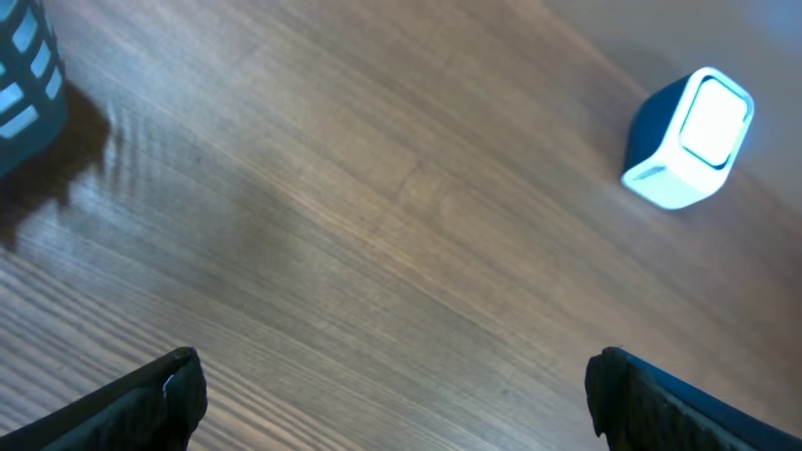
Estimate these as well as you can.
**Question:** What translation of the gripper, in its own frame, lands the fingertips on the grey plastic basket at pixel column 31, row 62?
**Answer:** left by 0.181m; up by 0.058m; forward by 0.142m

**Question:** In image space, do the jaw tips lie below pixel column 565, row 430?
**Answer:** nope

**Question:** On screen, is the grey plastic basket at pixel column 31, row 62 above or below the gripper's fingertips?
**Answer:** above

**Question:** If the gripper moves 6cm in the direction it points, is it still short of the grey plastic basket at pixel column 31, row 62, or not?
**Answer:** yep

